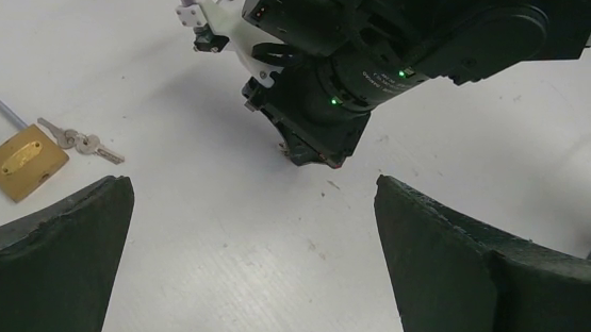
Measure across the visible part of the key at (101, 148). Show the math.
Real span ≈ 3.8 cm
Opposite edges: (77, 141), (117, 153)
Span in the image = sqrt((117 - 77)^2 + (153 - 141)^2) = 42 px
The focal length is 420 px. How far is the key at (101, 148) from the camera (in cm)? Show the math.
Depth = focal length * real span / span in the image = 420 * 3.8 / 42 = 38.0 cm
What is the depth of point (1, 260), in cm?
7.5
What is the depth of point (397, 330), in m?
0.374
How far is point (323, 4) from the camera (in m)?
0.220
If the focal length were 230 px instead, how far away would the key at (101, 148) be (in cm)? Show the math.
Depth = focal length * real span / span in the image = 230 * 3.8 / 42 = 20.8 cm
